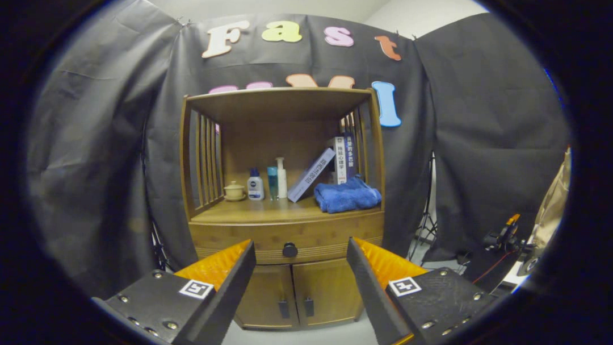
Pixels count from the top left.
If I'm looking through this camera, how far away is the surface at 232,182 (inches)? Just the number.
29.0

Depth reading at the surface at 267,285 (inches)? Just the number.
17.0

i need the depth for the surface at 248,158
Give it in inches. Just the number.
32.0

